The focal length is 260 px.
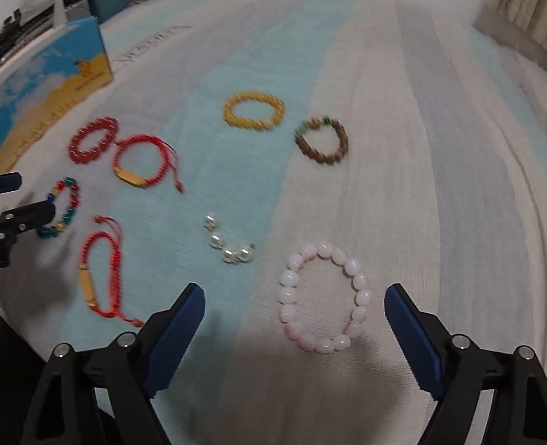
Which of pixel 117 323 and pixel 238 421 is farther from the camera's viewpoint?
pixel 117 323

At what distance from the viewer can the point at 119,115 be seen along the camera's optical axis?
26.2 centimetres

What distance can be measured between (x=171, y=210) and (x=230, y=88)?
0.589 feet

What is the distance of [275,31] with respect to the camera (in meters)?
0.412

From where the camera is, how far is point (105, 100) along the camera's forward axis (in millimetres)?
282

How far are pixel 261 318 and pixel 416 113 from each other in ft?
1.016

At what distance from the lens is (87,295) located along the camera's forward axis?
6.23 inches

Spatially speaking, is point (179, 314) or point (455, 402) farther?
point (179, 314)

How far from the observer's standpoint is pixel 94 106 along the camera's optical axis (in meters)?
0.277

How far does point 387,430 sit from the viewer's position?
0.120 metres

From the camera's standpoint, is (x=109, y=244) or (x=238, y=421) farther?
(x=109, y=244)

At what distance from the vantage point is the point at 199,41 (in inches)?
15.05

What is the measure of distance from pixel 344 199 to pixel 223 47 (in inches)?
13.96

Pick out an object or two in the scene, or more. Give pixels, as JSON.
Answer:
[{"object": "brown bead bracelet", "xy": [323, 140]}, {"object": "pink bead bracelet", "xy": [325, 297]}, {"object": "short pearl strand", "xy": [229, 255]}]

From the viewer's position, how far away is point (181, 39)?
0.395m

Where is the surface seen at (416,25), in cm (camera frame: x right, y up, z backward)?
(42.5, 61.3, -53.1)

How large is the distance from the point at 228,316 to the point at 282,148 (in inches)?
6.00

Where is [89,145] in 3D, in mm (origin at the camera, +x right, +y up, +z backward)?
(-220, 88, -238)
